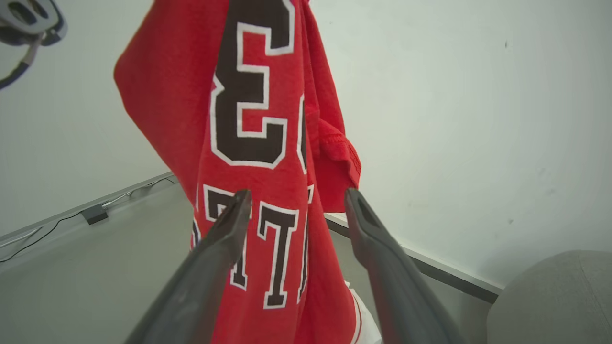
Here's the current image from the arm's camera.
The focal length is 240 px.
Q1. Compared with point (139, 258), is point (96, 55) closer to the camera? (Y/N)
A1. Y.

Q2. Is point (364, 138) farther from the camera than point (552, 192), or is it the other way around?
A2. Point (364, 138).

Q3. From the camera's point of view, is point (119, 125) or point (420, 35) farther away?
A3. Point (119, 125).

